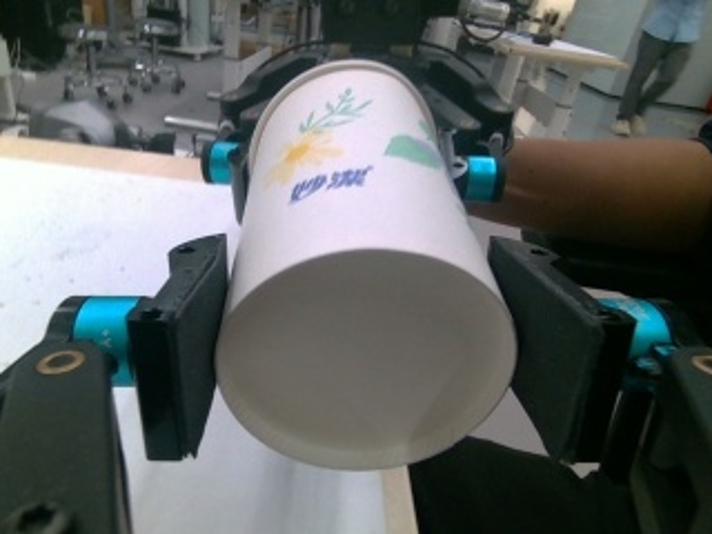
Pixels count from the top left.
how far away is the point at (263, 394) from the camera in this shot -> about 8.8 centimeters
Range to the point at (695, 103)? -> about 444.9 centimeters
Between the point at (701, 205) and the point at (628, 455), which is nearer the lens? -> the point at (628, 455)
What is the true 3D distance from the point at (366, 481) to the point at (677, 434)? -> about 17.4 centimeters
Give the depth of the point at (366, 481) relative to the camera. -> about 21.9 centimeters
